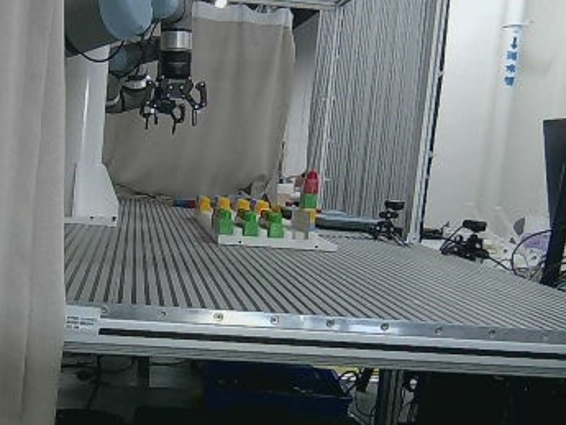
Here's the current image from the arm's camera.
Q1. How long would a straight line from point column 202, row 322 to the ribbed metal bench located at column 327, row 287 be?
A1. 362 millimeters or so.

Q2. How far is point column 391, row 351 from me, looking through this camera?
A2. Somewhere near 1115 millimeters.

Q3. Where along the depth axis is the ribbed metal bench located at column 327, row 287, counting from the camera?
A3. Maybe 1359 millimeters.

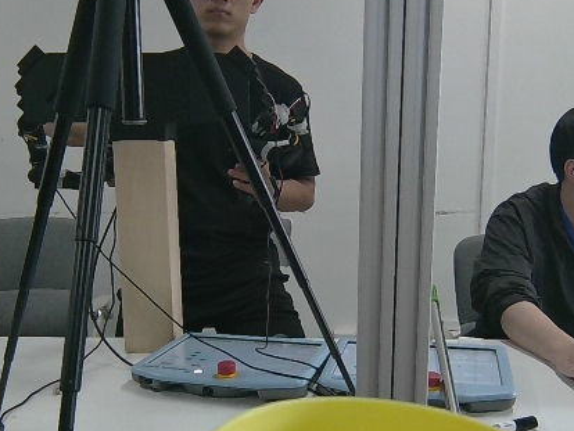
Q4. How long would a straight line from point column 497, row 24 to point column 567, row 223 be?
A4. 1199 millimeters or so.

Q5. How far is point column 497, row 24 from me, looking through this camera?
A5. Somewhere near 2408 millimeters.

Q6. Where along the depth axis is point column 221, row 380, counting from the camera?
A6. Maybe 982 millimeters.

